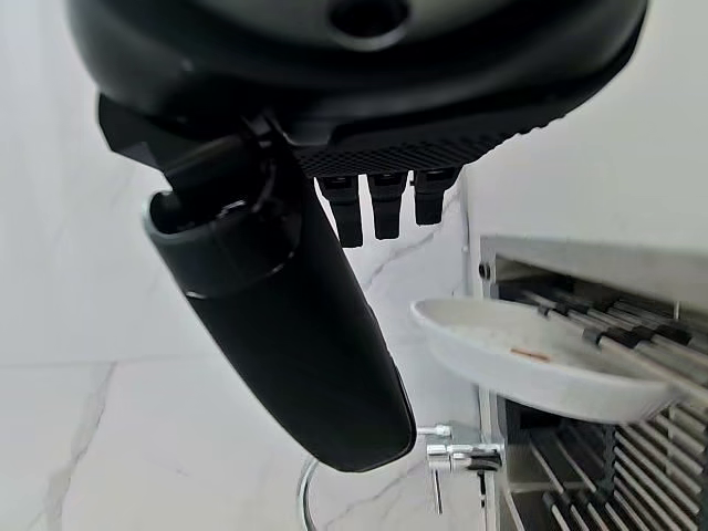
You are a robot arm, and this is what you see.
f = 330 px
Give me the depth of point [50, 351]. Report lengths in mm. Tell me briefly. -> Roughly 559 millimeters.
Give me the depth of point [106, 376]. Report lengths in mm. Tell me briefly. -> Roughly 559 millimeters.
Give me the depth of point [630, 135]. Report lengths in mm. Tell me briefly. -> Roughly 204 millimeters.
Give me the depth of point [328, 387]. Report lengths in mm. Tell me briefly. -> Roughly 74 millimeters.
Give me the depth of point [100, 430]. Report lengths in mm. Tell me briefly. -> Roughly 574 millimeters.
Give me the depth of point [322, 219]. Report lengths in mm. Tell me briefly. -> Roughly 68 millimeters.
What's the depth to point [659, 47], in mm? Tell me briefly. -> Estimated at 170 millimeters.
Distance of point [630, 135] relative to point [106, 376], in mm? Tell me briefly. -> Estimated: 729 millimeters.
